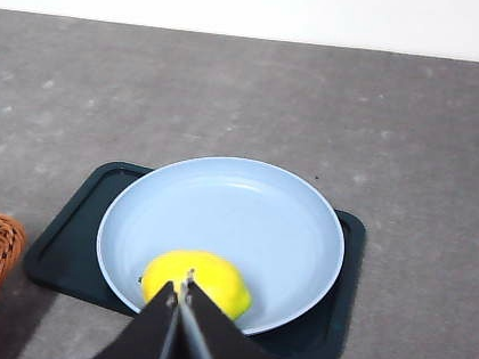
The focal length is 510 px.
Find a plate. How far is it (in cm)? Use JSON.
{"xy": [241, 209], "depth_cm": 46.3}
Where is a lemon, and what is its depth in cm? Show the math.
Position in the image: (218, 277)
Edge pixels: (145, 269), (249, 291)
Size in the image = sqrt((249 - 145)**2 + (291 - 269)**2) = 106 px
Real size ~ 7.5 cm
Depth = focal length * real size / size in the image = 510 * 7.5 / 106 = 36.1 cm
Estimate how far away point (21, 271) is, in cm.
44.3
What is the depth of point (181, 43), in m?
0.749
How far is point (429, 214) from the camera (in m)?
0.463
